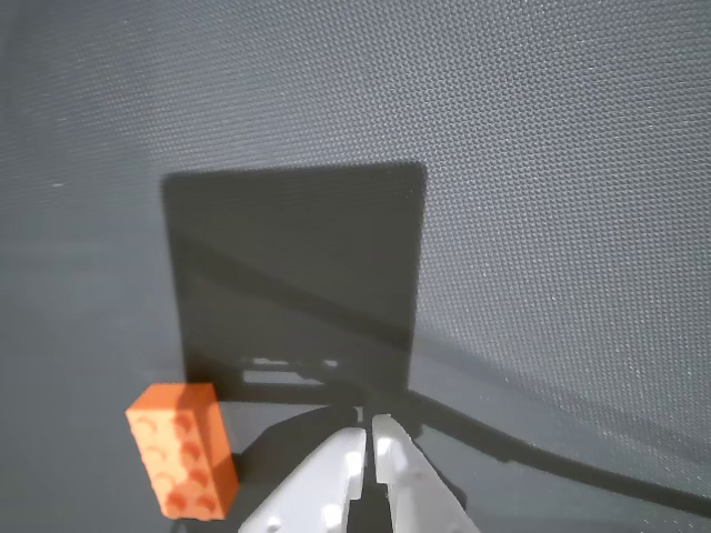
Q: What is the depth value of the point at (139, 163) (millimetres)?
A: The depth is 88 millimetres.
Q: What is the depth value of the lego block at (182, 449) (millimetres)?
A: The depth is 96 millimetres.
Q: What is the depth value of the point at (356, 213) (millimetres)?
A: The depth is 82 millimetres.
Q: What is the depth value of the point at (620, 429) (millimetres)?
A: The depth is 84 millimetres.
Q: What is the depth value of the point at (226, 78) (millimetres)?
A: The depth is 78 millimetres.
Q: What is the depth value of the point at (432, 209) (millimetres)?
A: The depth is 78 millimetres.
